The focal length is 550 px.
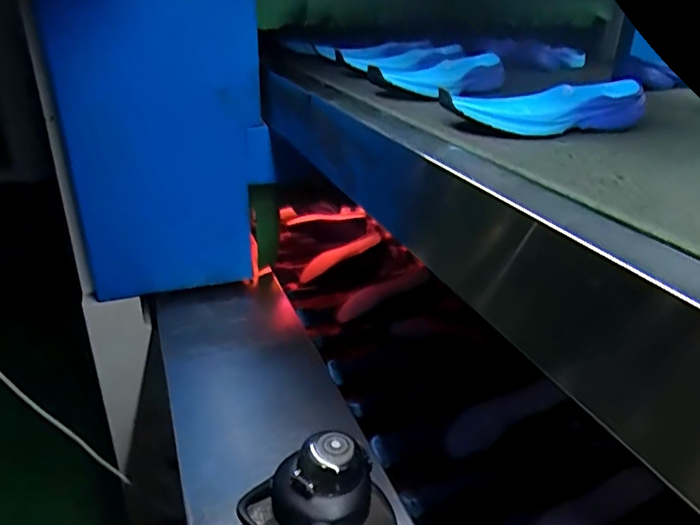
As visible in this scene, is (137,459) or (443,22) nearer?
(137,459)

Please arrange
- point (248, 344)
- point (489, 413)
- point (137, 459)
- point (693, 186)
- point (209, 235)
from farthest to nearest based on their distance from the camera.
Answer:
point (209, 235) → point (137, 459) → point (248, 344) → point (489, 413) → point (693, 186)

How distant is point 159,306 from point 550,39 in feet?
3.229

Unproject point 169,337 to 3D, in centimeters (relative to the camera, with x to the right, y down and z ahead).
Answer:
(-29.1, 12.1, 88.7)

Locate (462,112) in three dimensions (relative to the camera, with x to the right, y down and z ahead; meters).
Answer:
(0.109, -0.145, 0.535)

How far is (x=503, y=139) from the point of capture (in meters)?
0.534

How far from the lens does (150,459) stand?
100.8 centimetres

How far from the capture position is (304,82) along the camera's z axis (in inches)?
38.79

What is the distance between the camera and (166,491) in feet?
3.439

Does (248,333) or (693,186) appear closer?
(693,186)

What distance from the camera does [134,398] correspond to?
0.985 metres

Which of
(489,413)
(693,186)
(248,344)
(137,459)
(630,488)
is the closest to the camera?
(693,186)

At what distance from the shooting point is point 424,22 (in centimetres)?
114.3

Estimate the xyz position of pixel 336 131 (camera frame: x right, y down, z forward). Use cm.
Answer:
(-1.5, -14.4, 60.4)

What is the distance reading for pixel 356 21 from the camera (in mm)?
1046

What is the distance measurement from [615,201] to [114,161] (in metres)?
0.750

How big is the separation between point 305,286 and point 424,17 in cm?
60.7

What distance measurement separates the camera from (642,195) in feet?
1.291

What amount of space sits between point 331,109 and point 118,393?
669mm

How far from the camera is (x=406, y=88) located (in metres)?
0.716

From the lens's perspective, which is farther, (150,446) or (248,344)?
(150,446)

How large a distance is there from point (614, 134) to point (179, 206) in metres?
0.788

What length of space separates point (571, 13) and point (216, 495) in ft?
3.795
